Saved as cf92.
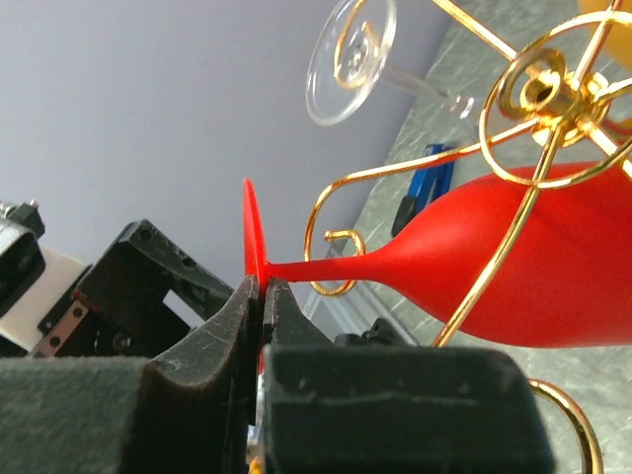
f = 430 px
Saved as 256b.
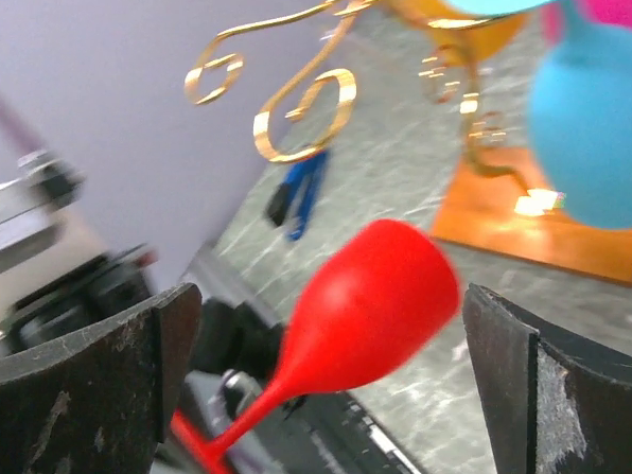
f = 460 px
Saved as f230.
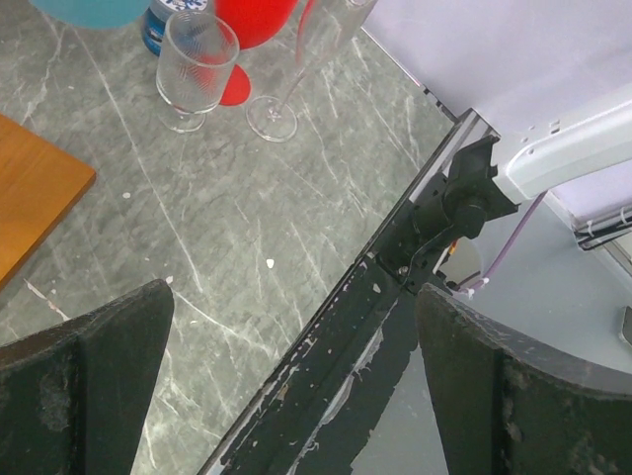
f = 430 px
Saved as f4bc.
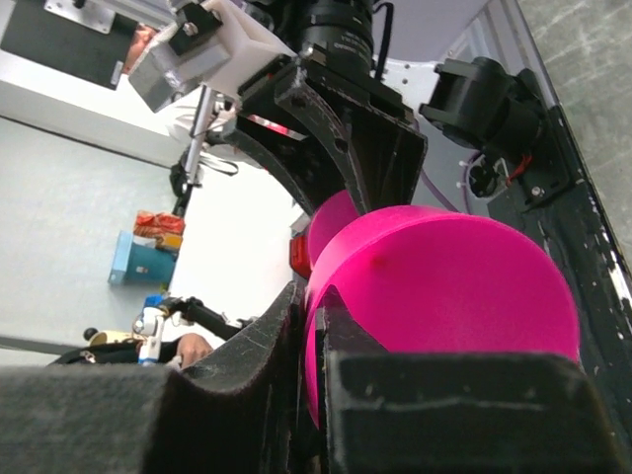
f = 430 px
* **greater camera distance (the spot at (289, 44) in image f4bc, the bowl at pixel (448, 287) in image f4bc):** the spot at (289, 44) in image f4bc
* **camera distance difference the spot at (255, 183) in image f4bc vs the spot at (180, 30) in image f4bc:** 3013 millimetres
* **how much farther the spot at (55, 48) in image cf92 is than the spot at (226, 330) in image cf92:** 408 millimetres
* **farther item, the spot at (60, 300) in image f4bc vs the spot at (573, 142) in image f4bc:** the spot at (60, 300) in image f4bc
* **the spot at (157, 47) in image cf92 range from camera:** 544 millimetres
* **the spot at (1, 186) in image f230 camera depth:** 349 millimetres
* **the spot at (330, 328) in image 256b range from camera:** 249 millimetres
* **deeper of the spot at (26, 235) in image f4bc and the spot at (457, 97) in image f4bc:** the spot at (26, 235) in image f4bc
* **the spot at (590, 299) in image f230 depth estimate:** 689 millimetres
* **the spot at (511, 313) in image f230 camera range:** 593 millimetres
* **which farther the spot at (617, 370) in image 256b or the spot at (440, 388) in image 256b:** the spot at (440, 388) in image 256b
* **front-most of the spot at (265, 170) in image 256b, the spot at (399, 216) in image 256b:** the spot at (399, 216) in image 256b
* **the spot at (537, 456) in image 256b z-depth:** 90 millimetres
